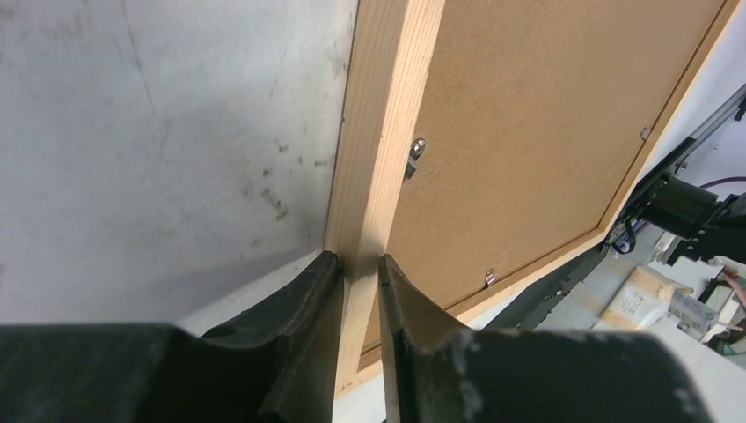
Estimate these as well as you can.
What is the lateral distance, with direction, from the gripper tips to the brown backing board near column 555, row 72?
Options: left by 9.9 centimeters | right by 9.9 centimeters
right by 9.9 centimeters
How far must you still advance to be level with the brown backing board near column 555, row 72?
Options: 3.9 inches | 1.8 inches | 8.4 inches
3.9 inches
